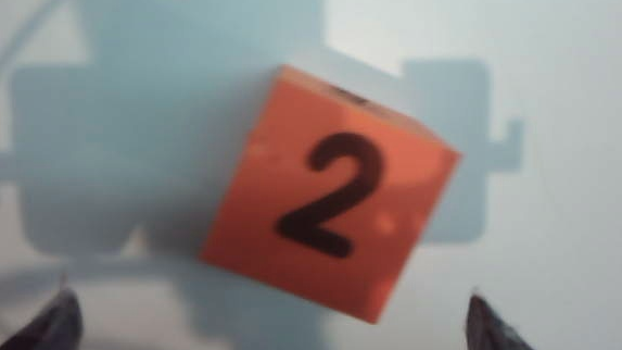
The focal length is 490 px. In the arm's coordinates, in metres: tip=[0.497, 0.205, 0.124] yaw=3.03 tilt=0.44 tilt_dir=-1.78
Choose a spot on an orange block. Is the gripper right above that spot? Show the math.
Orange block: pixel (339, 182)
Going straight down, the gripper lands at: (278, 248)
Gap right in the image ≈ 0.015 m
Gap up in the image ≈ 0.018 m
Image right, in the arm's axes = (cos(yaw), sin(yaw)) = (cos(3.03), sin(3.03)) = (-0.994, 0.111)
Image up, in the arm's axes = (-sin(yaw), cos(yaw)) = (-0.111, -0.994)
Move = gap right × image right + gap up × image up = 0.015 × (-0.994, 0.111) + 0.018 × (-0.111, -0.994) = (-0.017, -0.016) m
Target = tip + move = (0.497, 0.205) + (-0.017, -0.016) = (0.480, 0.189) m
Distance to move = √((-0.017)² + (-0.016)²) = 0.023 m
Lined up (within 0.02 m)? 0.023 ≥ 0.02, so no
